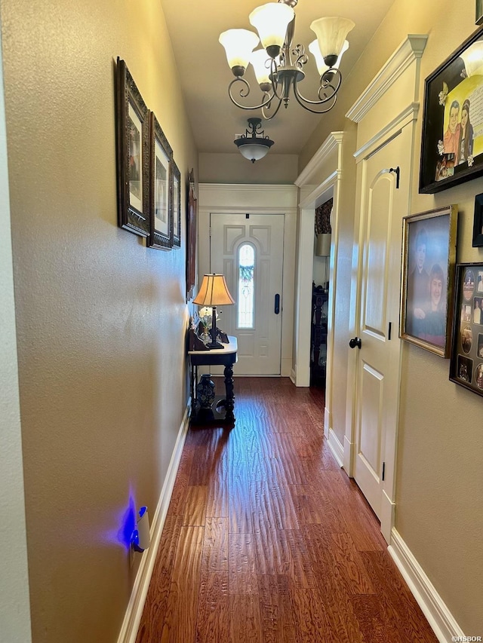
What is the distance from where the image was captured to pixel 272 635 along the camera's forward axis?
1525 millimetres

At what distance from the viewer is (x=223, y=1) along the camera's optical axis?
2.05 m

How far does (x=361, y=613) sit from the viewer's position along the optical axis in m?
1.63

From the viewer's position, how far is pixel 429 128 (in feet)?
5.36

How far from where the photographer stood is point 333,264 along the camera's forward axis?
123 inches

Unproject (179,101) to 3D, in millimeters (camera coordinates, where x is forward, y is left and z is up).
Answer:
(2908, 442, 1584)

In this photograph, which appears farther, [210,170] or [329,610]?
[210,170]

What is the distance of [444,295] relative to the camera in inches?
60.9

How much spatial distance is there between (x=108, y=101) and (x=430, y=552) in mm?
1991

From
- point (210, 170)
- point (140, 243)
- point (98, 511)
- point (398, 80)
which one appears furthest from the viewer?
point (210, 170)

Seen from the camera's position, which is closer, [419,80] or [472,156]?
[472,156]

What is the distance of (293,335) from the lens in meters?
5.03

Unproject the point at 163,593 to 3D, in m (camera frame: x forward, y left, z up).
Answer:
(1.70, 0.33, -1.14)

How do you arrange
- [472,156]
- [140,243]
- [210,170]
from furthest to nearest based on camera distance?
[210,170] → [140,243] → [472,156]

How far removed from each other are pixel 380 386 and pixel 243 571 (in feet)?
3.76

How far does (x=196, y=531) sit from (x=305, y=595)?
65 cm

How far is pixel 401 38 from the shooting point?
1.98 m

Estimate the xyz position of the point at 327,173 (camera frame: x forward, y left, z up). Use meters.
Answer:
(3.42, -0.72, 1.25)

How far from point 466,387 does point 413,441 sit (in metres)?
0.52

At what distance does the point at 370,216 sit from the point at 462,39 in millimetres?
1024

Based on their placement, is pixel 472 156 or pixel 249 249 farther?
pixel 249 249

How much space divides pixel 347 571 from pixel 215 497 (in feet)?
2.89

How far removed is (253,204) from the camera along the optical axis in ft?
16.1
